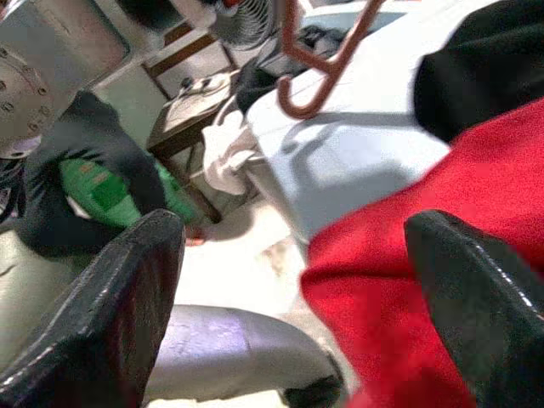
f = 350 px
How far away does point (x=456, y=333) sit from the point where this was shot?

0.079 metres.

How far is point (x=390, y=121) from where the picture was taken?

0.267 metres or so.

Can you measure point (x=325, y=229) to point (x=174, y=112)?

Straight line: 1.108 metres.

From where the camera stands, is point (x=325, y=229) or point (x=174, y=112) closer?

Closer: point (x=325, y=229)

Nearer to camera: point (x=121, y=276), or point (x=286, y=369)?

The closer one is point (x=121, y=276).

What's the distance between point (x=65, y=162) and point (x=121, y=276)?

It comes to 1.045 metres.

